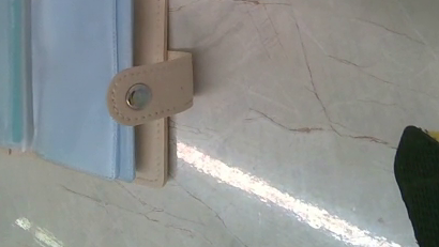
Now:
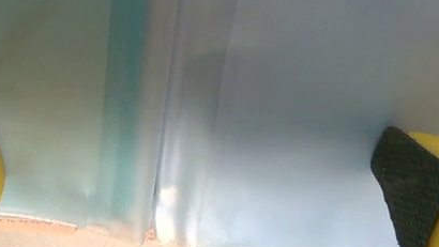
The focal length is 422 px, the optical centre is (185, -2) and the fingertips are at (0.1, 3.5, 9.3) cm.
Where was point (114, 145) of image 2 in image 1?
[12, 99]
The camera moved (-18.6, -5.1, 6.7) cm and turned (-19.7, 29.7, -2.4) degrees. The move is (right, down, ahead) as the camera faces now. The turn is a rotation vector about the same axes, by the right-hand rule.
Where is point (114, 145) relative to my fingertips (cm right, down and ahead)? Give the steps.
Match in image 1: (12, 99)
Lens distortion: small
With the camera's turn undone = (12, 99) rotated by (19.7, -29.7, 2.4) degrees = (-347, -56)
Disparity in x = -347 - 114 = -461 px
Pixels from centre = -347 - 185 = -532 px
Depth = (focal length × move right - pixels from centre × move ahead) / disparity = (422 × (-18.6) - (-532) × 6.7) / (-461) = (-7849.2 - (-3564.4)) / (-461) = -4284.8 / (-461) = 9.3 cm
Right of the camera = (x - centre x) × depth / focal length = (114 - 185) × 9.3 / 422 = -1.6 cm
Down from the camera = (y - centre y) × depth / focal length = (145 - (-2)) × 9.3 / 422 = 3.2 cm
From the fingertips = (right, down, depth) - fingertips = (-1.6, 3.2, 9.3) - (0.1, 3.5, 9.3) = (-1.7, -0.3, 0.0) cm
Would the fingertips close on that exact spot? yes
